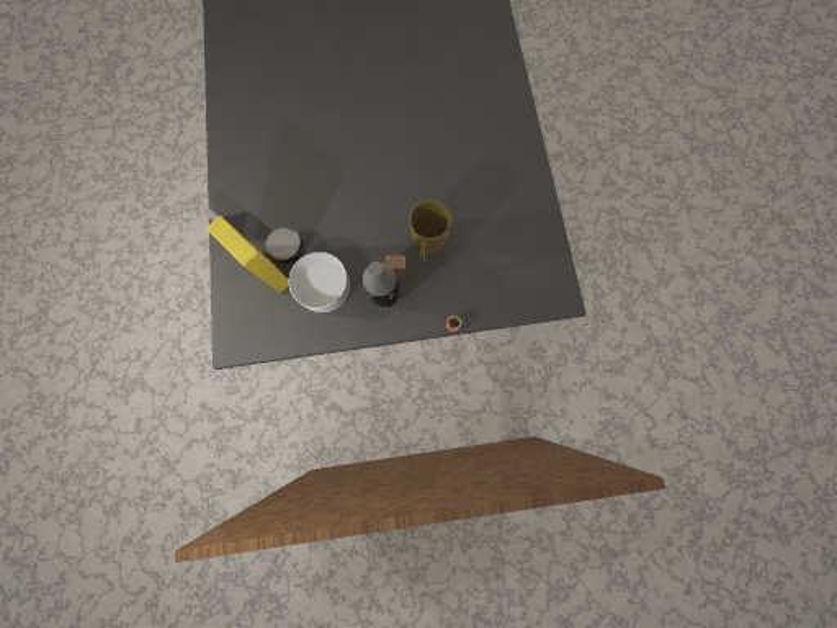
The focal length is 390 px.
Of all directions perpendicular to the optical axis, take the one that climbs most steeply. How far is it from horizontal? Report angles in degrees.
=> 13
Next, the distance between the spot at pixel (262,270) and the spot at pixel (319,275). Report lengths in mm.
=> 163
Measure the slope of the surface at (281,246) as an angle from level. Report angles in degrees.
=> 0
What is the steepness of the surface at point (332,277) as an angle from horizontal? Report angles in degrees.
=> 1
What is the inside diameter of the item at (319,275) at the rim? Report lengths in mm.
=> 133
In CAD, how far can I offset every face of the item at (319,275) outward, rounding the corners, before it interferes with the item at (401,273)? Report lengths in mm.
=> 93
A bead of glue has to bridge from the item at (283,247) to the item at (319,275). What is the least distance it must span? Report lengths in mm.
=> 31
